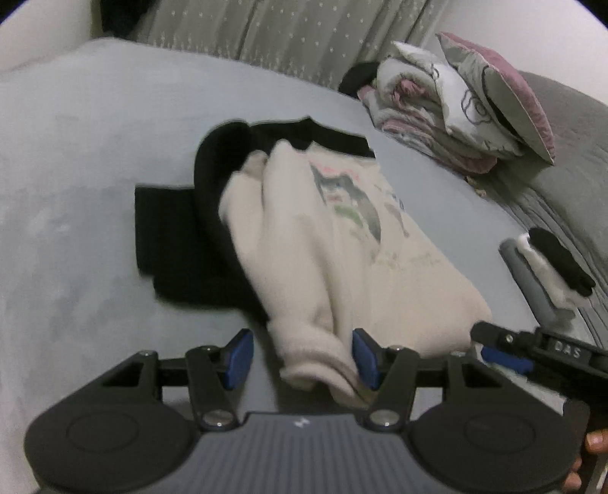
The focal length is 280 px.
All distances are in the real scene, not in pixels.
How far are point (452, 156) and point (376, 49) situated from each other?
1.632 meters

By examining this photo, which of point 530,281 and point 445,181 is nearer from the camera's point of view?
point 530,281

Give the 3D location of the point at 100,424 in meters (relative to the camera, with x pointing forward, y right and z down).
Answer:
(0.047, -0.047, 0.037)

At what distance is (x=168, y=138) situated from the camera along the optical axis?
0.310m

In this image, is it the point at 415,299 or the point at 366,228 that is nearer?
the point at 415,299

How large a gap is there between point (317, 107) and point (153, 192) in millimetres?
703

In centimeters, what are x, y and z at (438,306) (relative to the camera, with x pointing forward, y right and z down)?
(21.6, 11.4, 3.2)

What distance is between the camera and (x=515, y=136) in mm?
702

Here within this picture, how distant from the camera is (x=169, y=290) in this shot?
0.164 metres

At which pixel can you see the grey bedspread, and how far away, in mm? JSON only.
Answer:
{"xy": [76, 160], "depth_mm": 217}

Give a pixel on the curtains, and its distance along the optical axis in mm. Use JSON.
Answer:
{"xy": [289, 34], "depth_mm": 1657}

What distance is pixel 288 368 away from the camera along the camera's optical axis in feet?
0.441

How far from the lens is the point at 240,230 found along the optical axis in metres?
0.186

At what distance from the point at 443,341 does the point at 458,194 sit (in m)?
0.606

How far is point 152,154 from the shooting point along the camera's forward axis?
0.270 m

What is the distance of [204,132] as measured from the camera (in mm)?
355

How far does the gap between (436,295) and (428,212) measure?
271mm

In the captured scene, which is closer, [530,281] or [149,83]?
[530,281]

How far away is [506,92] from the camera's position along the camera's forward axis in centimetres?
53.3
